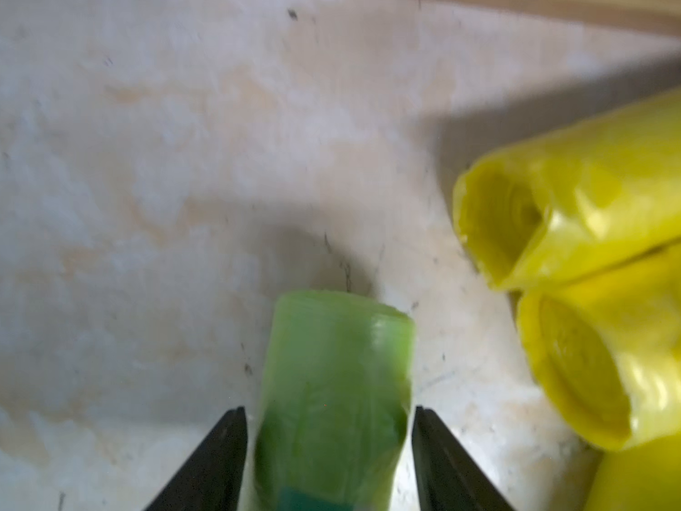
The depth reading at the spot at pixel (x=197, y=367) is 13 centimetres.
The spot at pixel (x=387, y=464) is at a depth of 8 centimetres.
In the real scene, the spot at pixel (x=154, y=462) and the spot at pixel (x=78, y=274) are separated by 8 centimetres, point to point.
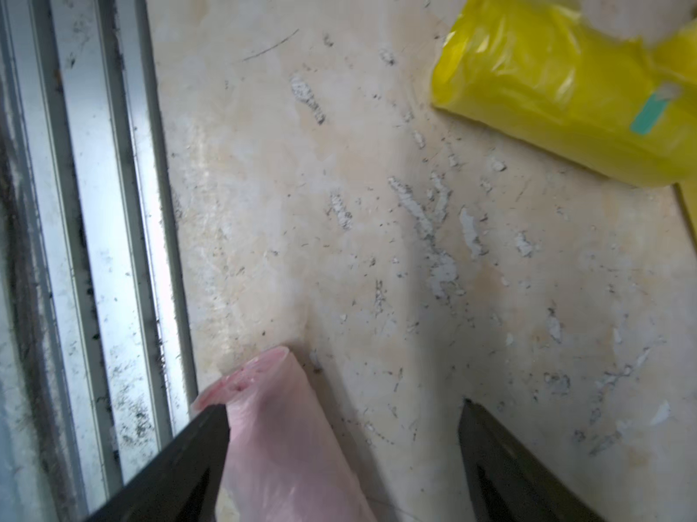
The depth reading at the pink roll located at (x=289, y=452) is 13 centimetres.
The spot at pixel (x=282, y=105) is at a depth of 16 centimetres.
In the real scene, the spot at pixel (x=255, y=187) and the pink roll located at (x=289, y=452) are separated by 12 centimetres, point to point.
